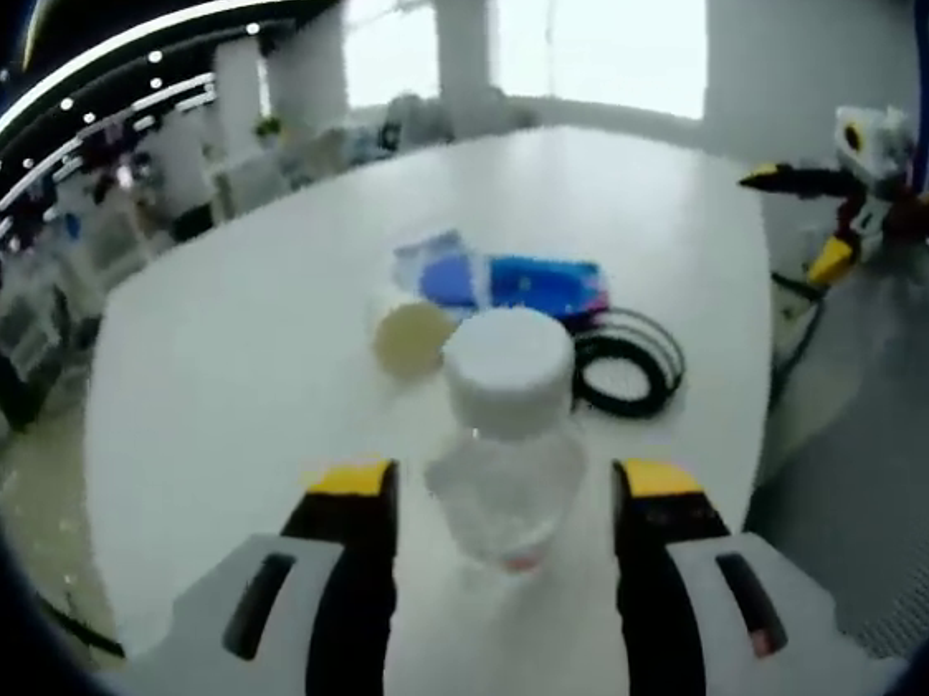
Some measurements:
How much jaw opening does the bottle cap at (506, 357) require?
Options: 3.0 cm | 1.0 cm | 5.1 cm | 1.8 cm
3.0 cm

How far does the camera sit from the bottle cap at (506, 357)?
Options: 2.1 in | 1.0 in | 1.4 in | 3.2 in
3.2 in

